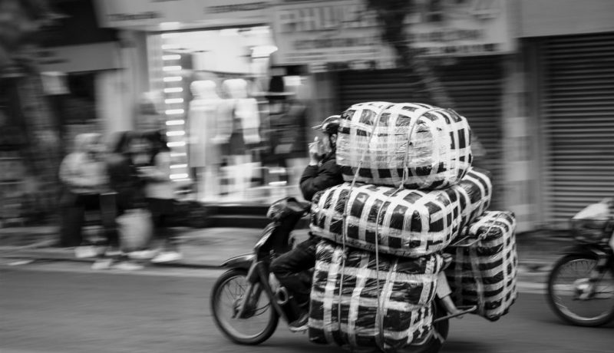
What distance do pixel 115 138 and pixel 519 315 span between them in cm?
568

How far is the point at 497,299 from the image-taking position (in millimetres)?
5809

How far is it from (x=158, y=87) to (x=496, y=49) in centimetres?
576

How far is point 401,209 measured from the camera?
525cm

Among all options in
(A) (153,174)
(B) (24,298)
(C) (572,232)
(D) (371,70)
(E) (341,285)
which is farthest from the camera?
(D) (371,70)

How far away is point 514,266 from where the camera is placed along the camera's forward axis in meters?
6.02

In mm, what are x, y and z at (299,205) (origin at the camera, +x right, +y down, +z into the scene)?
(-51, 203, 6094)

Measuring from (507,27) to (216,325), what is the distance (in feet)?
19.3

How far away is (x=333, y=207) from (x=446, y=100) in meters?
4.51

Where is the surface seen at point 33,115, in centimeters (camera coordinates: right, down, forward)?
(-394, -88, 1242)

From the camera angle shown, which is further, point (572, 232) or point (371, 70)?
point (371, 70)

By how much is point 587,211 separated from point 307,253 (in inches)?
90.9

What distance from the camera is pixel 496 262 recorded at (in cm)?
577

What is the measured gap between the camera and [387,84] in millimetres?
12227

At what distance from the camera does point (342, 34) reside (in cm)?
1166

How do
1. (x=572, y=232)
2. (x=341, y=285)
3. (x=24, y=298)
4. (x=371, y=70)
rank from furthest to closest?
(x=371, y=70) → (x=24, y=298) → (x=572, y=232) → (x=341, y=285)

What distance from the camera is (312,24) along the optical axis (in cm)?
1183

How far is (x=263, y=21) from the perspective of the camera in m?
12.5

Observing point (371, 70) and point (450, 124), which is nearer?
point (450, 124)

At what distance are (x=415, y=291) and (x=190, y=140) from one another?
356 inches

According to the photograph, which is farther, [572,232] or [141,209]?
[141,209]

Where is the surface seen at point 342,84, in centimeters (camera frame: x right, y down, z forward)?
(52, -133, 1246)

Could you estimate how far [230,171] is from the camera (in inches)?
538
